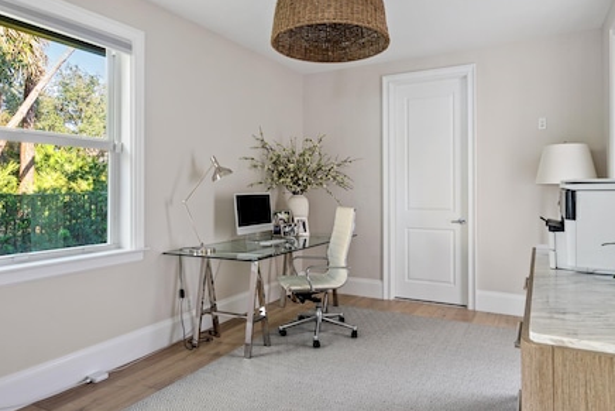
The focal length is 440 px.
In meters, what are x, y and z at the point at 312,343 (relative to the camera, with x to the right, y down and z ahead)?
(0.04, 0.99, 3.20)

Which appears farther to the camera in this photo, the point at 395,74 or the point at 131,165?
the point at 395,74

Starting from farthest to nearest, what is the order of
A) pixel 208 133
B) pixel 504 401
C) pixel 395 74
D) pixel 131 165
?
1. pixel 395 74
2. pixel 208 133
3. pixel 131 165
4. pixel 504 401

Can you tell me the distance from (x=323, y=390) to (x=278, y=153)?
2.42m

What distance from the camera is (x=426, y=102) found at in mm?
4150

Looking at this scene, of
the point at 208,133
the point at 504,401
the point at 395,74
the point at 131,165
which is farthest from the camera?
the point at 395,74

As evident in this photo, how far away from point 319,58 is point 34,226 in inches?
73.4

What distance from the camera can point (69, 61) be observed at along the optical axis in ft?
8.88

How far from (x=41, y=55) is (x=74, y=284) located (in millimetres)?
1329

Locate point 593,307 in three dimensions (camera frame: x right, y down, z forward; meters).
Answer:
(0.79, 0.28, 1.17)

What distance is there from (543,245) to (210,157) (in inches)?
113

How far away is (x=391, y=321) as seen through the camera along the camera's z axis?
12.1 feet

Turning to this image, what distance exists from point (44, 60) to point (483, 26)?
10.0ft

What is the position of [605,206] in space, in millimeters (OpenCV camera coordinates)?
(1117, 5, 1571)

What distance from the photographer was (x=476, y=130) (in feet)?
12.7

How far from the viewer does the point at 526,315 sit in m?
1.18

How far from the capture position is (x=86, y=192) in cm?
284

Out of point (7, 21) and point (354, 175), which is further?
point (354, 175)

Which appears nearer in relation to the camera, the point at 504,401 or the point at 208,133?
the point at 504,401

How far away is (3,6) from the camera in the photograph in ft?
7.49

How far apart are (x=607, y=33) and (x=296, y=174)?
8.89 feet

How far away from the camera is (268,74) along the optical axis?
14.0 ft

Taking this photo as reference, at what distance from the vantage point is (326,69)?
456cm
